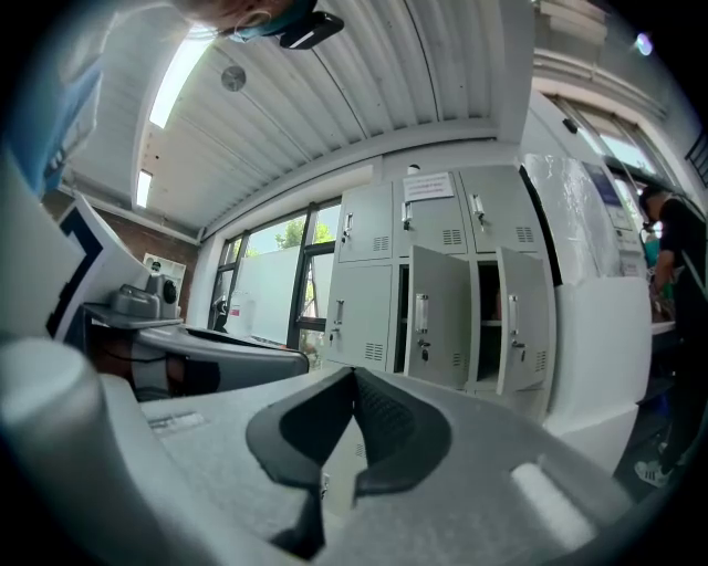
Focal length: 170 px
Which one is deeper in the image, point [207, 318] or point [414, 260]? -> point [207, 318]
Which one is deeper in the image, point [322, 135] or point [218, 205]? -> point [218, 205]
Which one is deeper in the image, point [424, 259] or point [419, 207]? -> point [419, 207]
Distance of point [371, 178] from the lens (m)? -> approximately 1.71 m
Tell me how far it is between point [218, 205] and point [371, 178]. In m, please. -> approximately 2.95 m
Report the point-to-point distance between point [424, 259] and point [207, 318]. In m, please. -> approximately 4.28 m
